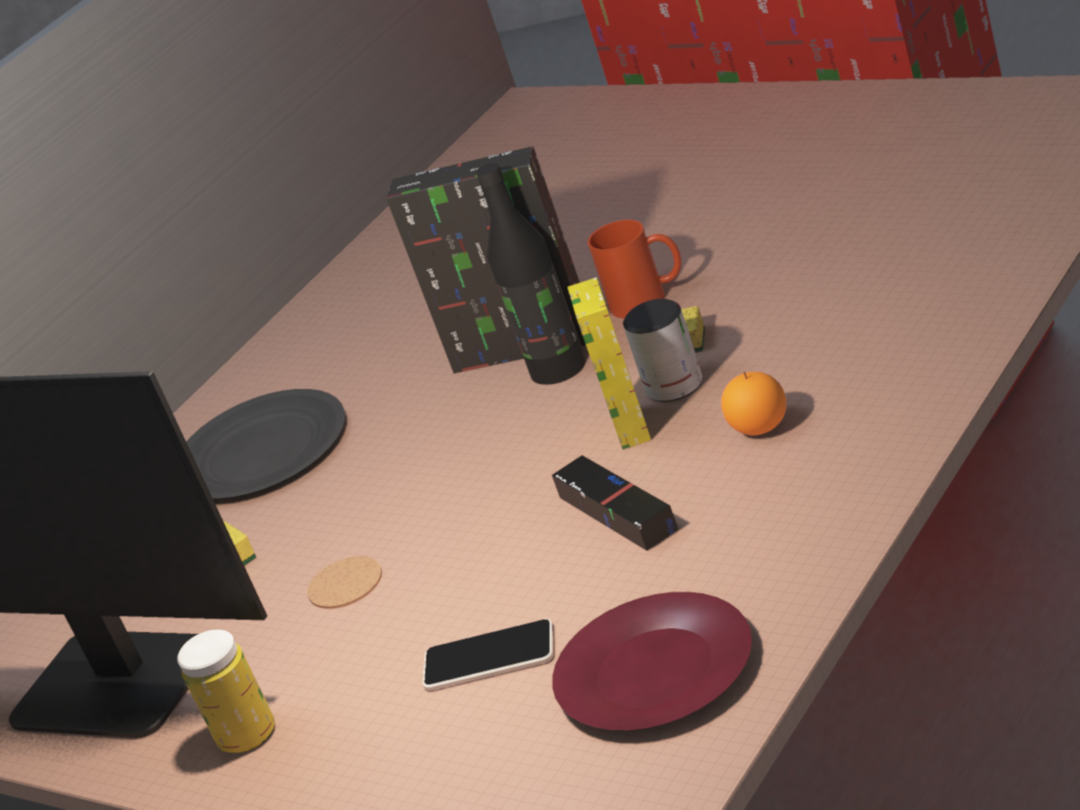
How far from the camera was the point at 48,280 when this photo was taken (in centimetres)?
290.6

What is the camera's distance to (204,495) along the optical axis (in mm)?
2323

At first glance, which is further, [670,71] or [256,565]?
[670,71]

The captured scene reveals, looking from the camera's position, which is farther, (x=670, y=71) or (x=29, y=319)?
(x=670, y=71)

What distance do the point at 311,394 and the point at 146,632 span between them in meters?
0.482

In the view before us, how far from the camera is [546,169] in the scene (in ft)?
11.157

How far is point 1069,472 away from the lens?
11.712 ft

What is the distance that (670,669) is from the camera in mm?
2304

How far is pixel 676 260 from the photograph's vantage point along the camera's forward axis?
9.612 ft

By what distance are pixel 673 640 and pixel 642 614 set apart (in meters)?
0.057

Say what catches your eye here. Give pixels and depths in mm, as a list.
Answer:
- box [615, 502]: 2530 mm

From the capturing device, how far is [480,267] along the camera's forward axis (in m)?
2.867

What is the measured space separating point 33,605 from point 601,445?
0.700 meters

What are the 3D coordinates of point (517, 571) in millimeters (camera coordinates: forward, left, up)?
(2541, 26, -190)

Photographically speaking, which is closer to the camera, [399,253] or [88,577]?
[88,577]

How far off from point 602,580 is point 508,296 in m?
0.478

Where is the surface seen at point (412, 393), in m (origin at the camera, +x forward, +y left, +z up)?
(2.952, 0.170, 0.015)

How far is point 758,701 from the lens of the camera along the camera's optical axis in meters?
2.226
